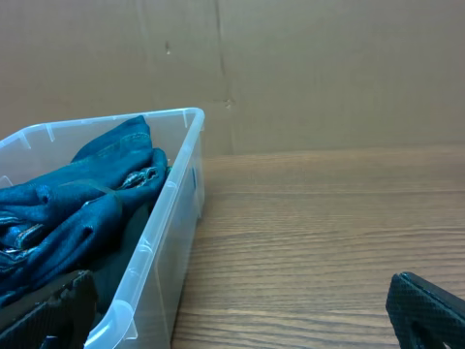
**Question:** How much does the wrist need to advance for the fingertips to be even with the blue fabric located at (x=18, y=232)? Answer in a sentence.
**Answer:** In the pointing direction, the distance still to close between the jaws and the blue fabric is 111mm.

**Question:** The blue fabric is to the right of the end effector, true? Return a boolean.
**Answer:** False

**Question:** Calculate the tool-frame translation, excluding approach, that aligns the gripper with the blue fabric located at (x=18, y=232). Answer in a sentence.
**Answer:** To line the gripper up with the blue fabric located at (x=18, y=232) in its own frame, it should move 159mm to the left and 59mm down.

